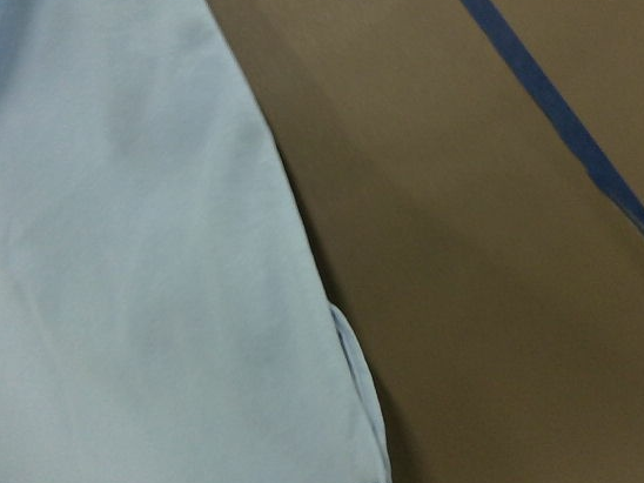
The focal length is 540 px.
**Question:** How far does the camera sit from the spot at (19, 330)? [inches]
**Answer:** Somewhere near 10 inches.

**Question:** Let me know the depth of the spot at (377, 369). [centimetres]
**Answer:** Roughly 22 centimetres from the viewpoint.

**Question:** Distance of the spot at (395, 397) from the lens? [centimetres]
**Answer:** Approximately 22 centimetres.

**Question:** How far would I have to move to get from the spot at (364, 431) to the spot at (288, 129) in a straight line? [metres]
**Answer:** Around 0.13 metres, point to point.

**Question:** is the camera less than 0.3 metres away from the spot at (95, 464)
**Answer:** Yes

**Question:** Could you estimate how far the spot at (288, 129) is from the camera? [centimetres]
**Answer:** The depth is 23 centimetres.

